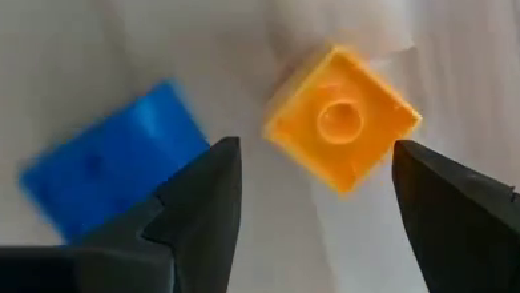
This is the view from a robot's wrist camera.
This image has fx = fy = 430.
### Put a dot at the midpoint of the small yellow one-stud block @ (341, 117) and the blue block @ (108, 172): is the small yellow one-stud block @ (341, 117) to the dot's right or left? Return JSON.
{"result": "right"}

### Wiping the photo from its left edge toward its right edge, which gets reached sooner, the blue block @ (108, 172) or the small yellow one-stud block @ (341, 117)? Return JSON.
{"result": "the blue block"}

